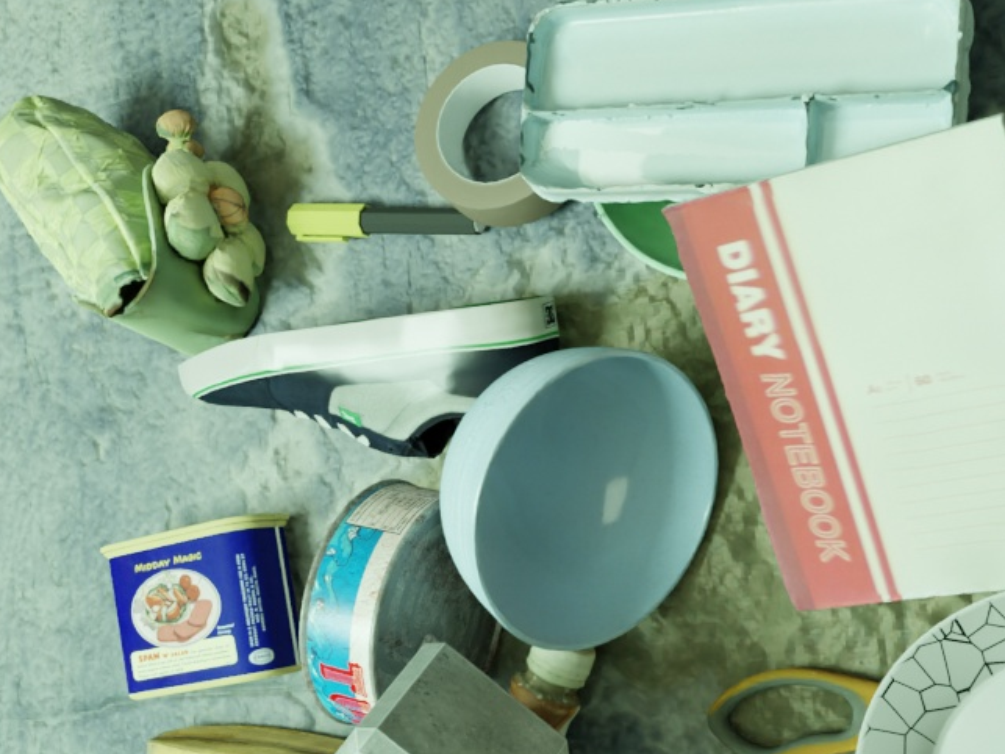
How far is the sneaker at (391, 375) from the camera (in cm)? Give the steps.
Edge pixels: (185, 392), (559, 339)
Physical size parallel to the image plane ≈ 20.8 cm
Size in pixels = √((559 - 185)² + (392 - 339)²) = 378 px
Focal length ≈ 1430 px
Depth = focal length · physical size / size in pixels = 1430 · 20.8 / 378 = 78.7 cm
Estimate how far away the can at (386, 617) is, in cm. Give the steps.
Edge pixels: (395, 479), (481, 670)
Physical size parallel to the image plane ≈ 10.7 cm
Size in pixels = √((481 - 395)² + (670 - 479)²) = 209 px
Depth = focal length · physical size / size in pixels = 1430 · 10.7 / 209 = 73.2 cm
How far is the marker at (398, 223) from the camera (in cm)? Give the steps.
Edge pixels: (286, 227), (486, 228)
Physical size parallel to the image plane ≈ 11.4 cm
Size in pixels = √((486 - 286)² + (228 - 227)²) = 200 px
Depth = focal length · physical size / size in pixels = 1430 · 11.4 / 200 = 81.5 cm
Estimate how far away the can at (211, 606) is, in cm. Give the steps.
Edge pixels: (117, 622), (295, 588)
Physical size parallel to the image plane ≈ 10.7 cm
Size in pixels = √((295 - 117)² + (622 - 588)²) = 181 px
Depth = focal length · physical size / size in pixels = 1430 · 10.7 / 181 = 84.5 cm
